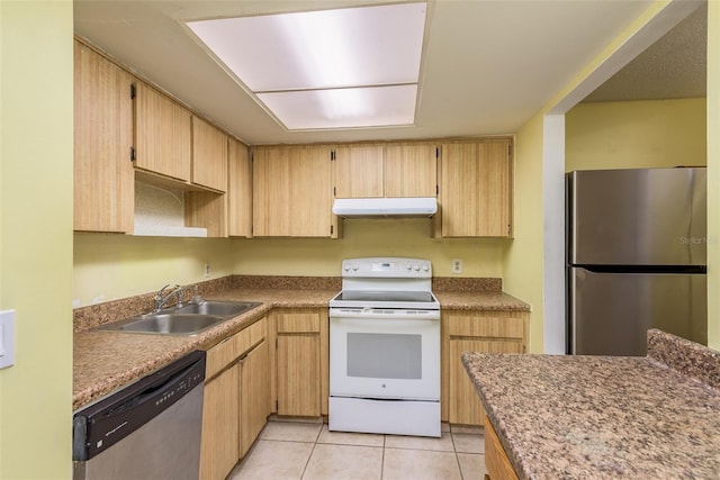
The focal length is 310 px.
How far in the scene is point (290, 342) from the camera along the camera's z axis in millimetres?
2219

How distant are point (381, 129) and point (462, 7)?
1.18 metres

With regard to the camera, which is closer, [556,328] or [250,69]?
[250,69]

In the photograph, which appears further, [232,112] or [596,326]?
[232,112]

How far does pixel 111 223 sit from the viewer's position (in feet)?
4.36

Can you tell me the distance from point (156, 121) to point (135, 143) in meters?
0.21

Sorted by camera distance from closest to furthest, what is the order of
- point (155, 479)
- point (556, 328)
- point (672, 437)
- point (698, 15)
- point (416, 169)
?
point (672, 437) → point (155, 479) → point (698, 15) → point (556, 328) → point (416, 169)

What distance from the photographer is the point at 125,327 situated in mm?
1596

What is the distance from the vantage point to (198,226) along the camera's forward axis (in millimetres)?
2270

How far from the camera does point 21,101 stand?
644 millimetres

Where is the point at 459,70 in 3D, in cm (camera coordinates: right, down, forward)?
(47, -81, 148)

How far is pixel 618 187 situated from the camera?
64.1 inches

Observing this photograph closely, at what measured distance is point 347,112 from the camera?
2018mm

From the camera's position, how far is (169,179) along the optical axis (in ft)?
5.63

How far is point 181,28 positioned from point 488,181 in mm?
2093

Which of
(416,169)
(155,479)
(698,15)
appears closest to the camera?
(155,479)

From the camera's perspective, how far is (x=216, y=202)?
2.26 meters

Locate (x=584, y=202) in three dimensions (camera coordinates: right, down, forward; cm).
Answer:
(121, -20, 169)

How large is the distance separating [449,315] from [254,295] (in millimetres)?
1500

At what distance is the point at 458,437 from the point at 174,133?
260cm

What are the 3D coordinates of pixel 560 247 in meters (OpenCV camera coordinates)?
(1.18, 0.05, 1.83)

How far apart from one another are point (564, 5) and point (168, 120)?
184 centimetres

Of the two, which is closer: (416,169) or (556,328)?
(556,328)
